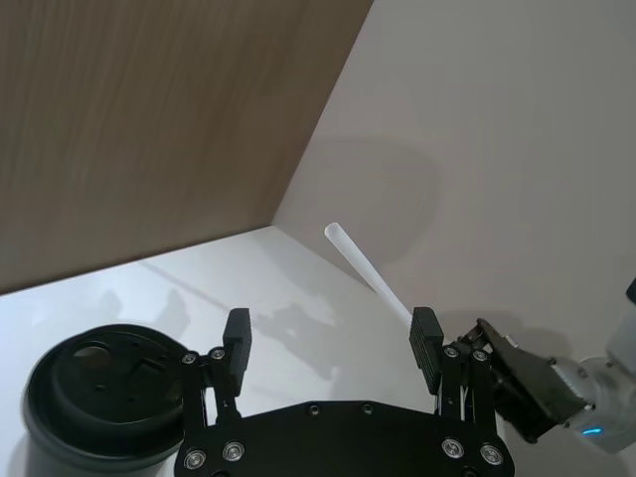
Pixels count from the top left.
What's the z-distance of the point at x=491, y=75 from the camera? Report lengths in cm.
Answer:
about 59.7 cm
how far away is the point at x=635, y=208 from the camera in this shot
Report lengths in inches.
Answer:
about 21.9 in
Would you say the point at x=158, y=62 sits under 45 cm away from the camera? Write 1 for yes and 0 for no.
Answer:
1
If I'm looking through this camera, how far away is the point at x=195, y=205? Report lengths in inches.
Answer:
about 21.1 in
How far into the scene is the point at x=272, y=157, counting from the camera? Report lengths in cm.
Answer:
about 65.0 cm
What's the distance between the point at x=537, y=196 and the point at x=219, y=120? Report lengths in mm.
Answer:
about 486 mm
